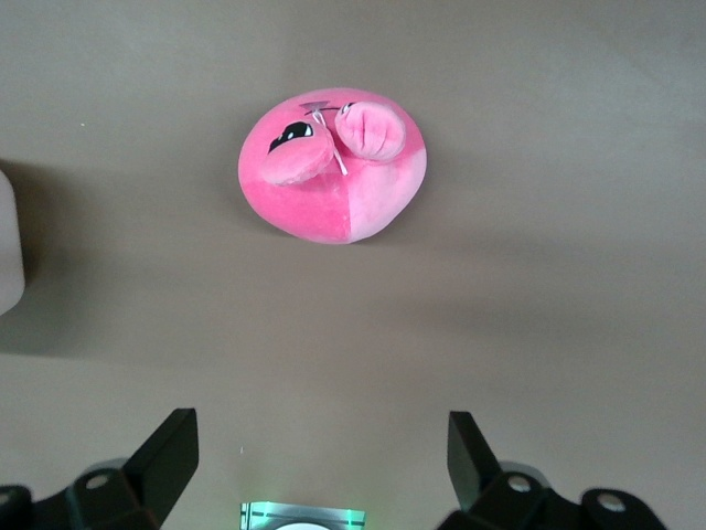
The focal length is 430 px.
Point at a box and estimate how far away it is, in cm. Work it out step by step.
Location: (9, 248)
Opposite edges: (12, 188), (12, 307)
Size in pixels = 307 − 188 = 119 px
Physical size ≈ 14.3 cm
Depth = focal length × physical size ÷ size in pixels = 430 × 14.3 ÷ 119 = 51.7 cm
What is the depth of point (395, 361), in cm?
58.0
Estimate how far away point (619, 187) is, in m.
0.511
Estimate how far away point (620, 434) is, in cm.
62.1
